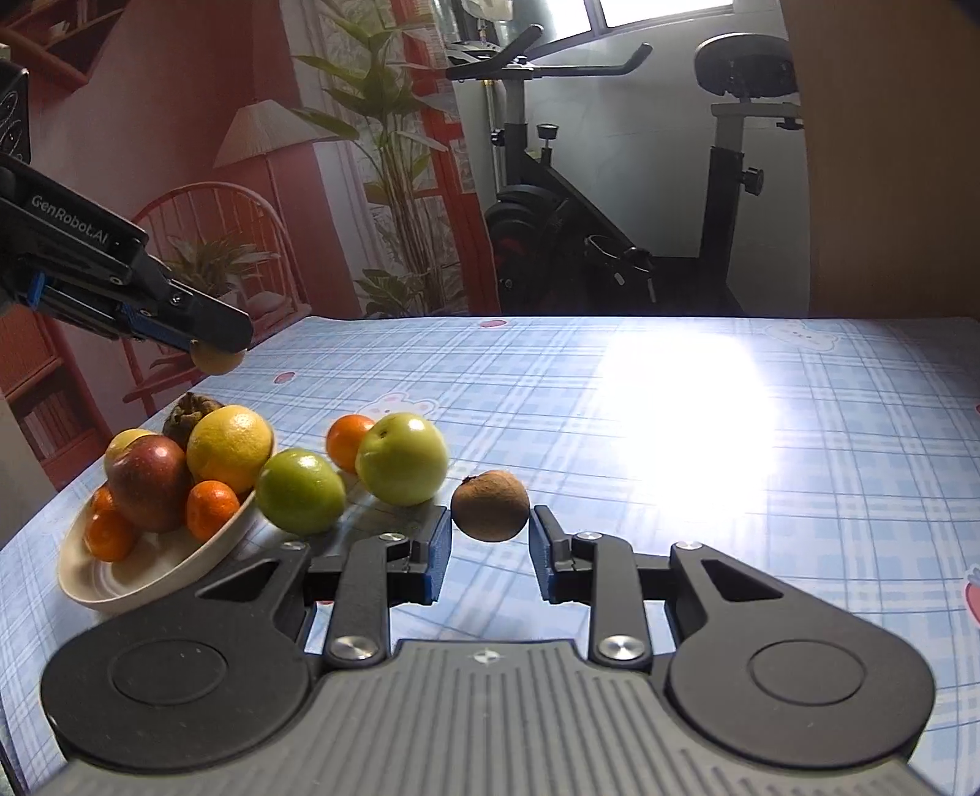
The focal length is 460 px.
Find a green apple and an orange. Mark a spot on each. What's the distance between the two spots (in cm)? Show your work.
Green apple: pixel (403, 457), depth ≈ 21.4 cm
Orange: pixel (212, 501), depth ≈ 21.2 cm
Gap in the image plane ≈ 10.9 cm
Depth gap = 21.4 - 21.2 = 0.2 cm
Distance = sqrt(gap in the image plane^2 + depth gap^2) = sqrt(10.9^2 + 0.2^2) = 10.9 cm
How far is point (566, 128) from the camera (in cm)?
118.4
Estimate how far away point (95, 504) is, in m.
0.23
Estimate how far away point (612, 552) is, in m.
0.09
